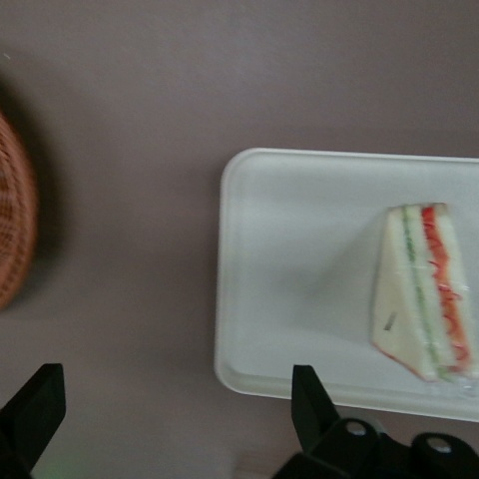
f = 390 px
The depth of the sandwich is 29.7 centimeters.
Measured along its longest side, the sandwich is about 14.7 centimeters.
